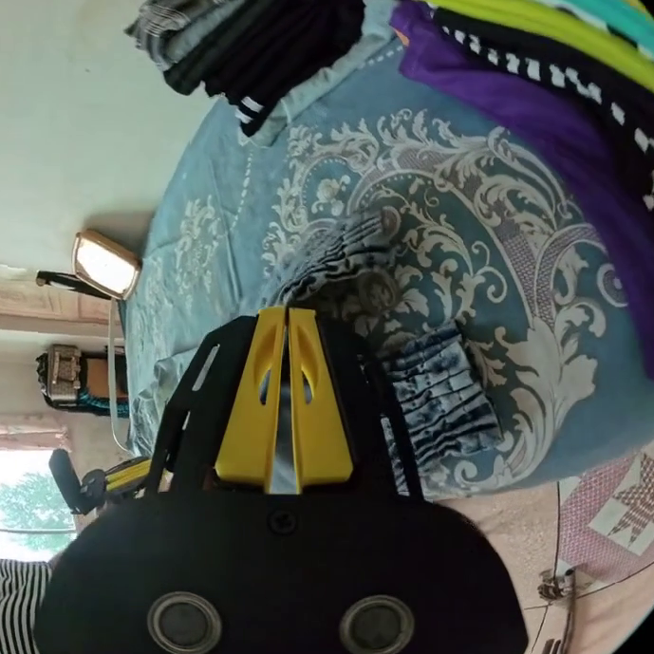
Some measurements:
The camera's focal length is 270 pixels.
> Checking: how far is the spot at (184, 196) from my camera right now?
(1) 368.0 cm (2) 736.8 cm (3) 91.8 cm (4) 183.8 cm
3
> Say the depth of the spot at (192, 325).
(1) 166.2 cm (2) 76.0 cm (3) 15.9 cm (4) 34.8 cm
2
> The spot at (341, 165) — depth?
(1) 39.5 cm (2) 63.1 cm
1
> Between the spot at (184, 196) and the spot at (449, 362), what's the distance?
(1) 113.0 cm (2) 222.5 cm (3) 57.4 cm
1
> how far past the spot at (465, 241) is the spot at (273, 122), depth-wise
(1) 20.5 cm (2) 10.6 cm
1
